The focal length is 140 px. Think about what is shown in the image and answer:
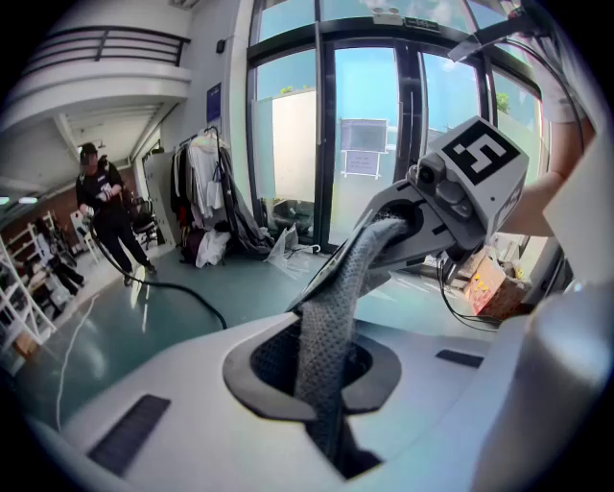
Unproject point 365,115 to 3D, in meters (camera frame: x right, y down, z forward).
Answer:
(0.570, -1.284, 1.103)

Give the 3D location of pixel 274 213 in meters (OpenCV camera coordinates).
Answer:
(-0.522, -0.491, 2.243)

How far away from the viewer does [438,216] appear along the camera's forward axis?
0.348ft

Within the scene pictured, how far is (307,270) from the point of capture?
1.66 metres

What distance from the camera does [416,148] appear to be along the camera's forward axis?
1.06 m

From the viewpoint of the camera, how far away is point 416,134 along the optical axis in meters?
0.99

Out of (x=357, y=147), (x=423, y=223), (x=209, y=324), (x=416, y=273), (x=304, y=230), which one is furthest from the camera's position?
(x=304, y=230)

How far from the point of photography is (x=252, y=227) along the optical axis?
5.549 feet

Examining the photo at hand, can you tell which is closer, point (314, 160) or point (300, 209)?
point (314, 160)

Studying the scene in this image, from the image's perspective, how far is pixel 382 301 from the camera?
50.56 inches

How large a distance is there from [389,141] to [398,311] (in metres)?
1.65

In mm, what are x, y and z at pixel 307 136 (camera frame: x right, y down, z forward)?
(-3, -1222, 1422)

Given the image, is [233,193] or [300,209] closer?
[233,193]

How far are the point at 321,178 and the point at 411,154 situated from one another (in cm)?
96.7

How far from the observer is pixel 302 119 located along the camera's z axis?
52.89 inches

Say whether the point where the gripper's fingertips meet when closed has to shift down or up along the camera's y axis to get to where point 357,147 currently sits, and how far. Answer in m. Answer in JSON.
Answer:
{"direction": "up", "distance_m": 1.050}

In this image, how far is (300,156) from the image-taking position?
61.20 inches

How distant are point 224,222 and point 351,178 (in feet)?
5.44

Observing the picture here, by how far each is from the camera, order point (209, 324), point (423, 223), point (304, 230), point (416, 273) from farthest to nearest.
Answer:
point (304, 230)
point (416, 273)
point (209, 324)
point (423, 223)

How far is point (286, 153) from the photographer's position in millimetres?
1603

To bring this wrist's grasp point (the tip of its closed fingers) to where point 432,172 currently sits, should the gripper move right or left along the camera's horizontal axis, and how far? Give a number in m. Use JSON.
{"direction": "right", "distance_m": 0.107}

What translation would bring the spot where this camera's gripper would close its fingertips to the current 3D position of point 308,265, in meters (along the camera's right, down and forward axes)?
(0.001, 0.200, 1.621)

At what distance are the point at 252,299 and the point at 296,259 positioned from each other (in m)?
0.74

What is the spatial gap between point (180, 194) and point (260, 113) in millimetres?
1480

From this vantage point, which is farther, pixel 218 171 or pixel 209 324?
pixel 218 171

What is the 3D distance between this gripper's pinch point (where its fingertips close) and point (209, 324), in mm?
1365

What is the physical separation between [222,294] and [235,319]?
34.9 cm
